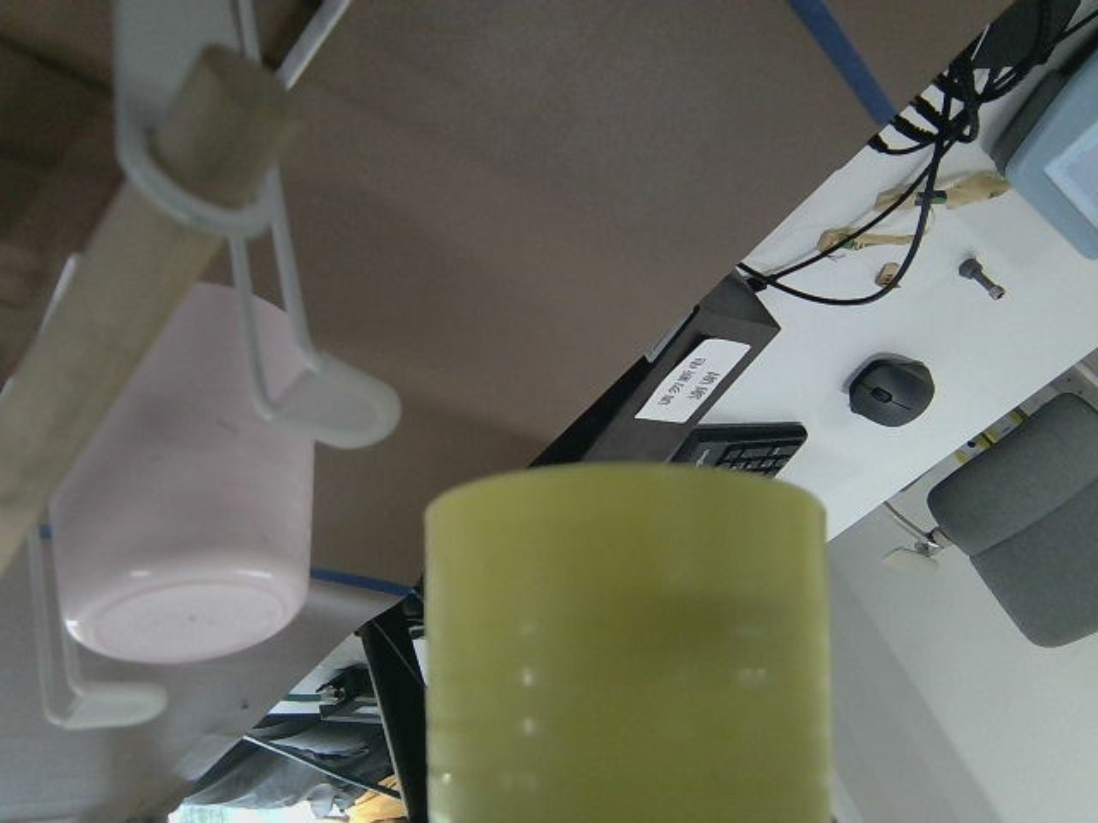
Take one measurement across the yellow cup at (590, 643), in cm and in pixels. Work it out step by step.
Real size: about 6.3 cm
Edges: (429, 643), (827, 643)
Apparent size = 827 - 429 = 398 px
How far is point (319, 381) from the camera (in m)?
0.153
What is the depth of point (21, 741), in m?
0.524
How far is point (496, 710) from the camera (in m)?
0.115
